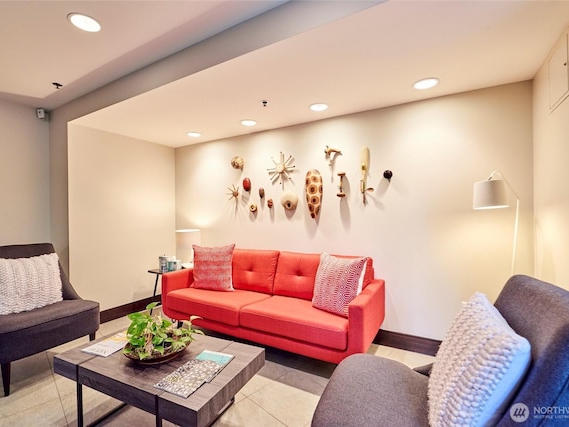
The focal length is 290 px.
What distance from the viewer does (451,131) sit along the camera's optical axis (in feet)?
8.12

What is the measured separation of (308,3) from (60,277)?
3.00 m

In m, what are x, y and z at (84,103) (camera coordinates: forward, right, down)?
(2.86, -2.02, -1.11)

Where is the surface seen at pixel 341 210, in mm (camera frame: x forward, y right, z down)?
(2966, 590, -32)

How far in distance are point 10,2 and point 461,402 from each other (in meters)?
2.87

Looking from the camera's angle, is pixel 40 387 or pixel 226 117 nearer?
pixel 40 387

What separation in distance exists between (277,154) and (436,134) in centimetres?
166

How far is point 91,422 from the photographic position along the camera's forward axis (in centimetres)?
170

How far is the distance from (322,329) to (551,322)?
4.58 ft

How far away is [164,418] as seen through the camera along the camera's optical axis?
50.2 inches

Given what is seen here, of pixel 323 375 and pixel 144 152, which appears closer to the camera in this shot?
pixel 323 375

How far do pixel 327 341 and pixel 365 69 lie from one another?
196 centimetres

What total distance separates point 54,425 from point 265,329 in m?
1.41

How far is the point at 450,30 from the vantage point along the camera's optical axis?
5.23 feet

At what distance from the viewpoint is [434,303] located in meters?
2.53

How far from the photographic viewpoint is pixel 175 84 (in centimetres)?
221

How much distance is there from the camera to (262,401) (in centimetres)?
193

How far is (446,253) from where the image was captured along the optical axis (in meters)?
2.49

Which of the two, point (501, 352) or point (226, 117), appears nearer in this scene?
point (501, 352)

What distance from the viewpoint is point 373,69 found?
202 centimetres

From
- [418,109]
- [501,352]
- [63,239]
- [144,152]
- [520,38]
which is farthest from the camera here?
[144,152]

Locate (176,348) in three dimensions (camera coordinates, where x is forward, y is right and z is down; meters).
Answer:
(1.56, -0.59, 0.74)

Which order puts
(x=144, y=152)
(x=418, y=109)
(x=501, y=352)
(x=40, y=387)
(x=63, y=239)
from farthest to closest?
(x=144, y=152)
(x=63, y=239)
(x=418, y=109)
(x=40, y=387)
(x=501, y=352)
